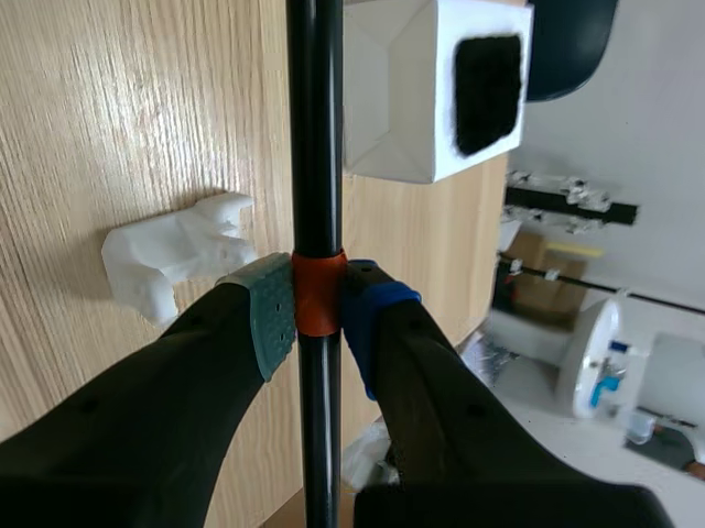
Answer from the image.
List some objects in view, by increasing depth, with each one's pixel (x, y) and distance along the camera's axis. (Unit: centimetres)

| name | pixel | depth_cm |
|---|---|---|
| white plastic part | [143, 261] | 20.4 |
| white box | [399, 54] | 27.0 |
| black chair | [571, 37] | 54.6 |
| white plastic part | [596, 327] | 188.6 |
| clear plastic bag | [479, 352] | 210.0 |
| cardboard box | [538, 299] | 227.9 |

